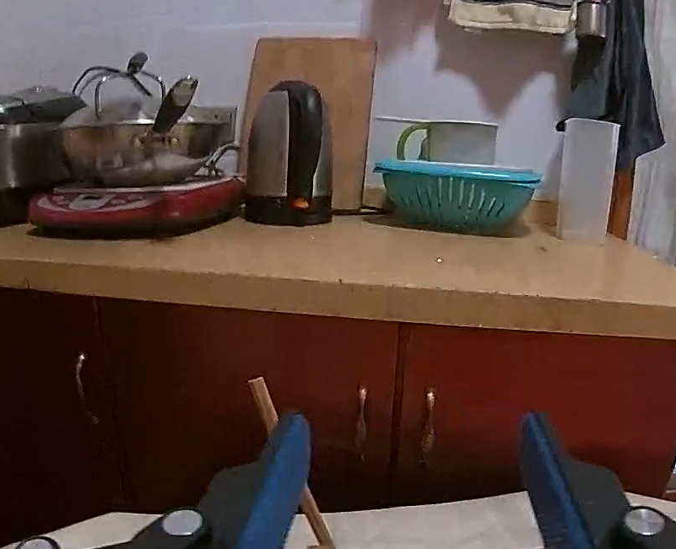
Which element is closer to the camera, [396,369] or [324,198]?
[396,369]

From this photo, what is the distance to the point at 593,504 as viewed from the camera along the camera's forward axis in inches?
3.13

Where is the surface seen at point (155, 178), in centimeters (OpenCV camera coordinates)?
(-28.3, -14.7, 76.0)

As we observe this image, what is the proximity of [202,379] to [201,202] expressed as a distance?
29.2cm

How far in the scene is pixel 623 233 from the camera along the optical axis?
3.234 feet

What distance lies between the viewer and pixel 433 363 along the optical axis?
54.1 cm

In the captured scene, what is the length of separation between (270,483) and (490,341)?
0.464 metres

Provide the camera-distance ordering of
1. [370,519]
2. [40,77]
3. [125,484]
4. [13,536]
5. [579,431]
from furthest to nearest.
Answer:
[40,77] → [13,536] → [125,484] → [579,431] → [370,519]

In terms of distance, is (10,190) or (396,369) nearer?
(396,369)

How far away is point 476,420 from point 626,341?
19.1 cm

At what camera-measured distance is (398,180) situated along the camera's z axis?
82.4 centimetres

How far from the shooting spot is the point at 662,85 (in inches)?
43.32

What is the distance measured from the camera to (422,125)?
876mm

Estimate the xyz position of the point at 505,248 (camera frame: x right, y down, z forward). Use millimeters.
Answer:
(237, -39, 714)

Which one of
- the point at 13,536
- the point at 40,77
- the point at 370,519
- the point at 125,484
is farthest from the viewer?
the point at 40,77

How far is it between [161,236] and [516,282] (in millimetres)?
479

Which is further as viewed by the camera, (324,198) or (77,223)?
(324,198)

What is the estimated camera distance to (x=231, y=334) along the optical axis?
22.26 inches

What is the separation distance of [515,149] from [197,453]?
82.7cm

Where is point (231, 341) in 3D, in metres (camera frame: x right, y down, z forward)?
(-0.119, 0.073, 0.568)

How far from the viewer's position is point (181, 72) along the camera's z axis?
1069 millimetres

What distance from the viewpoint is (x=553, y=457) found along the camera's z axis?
0.093 meters

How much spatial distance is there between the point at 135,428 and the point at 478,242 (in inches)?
21.74
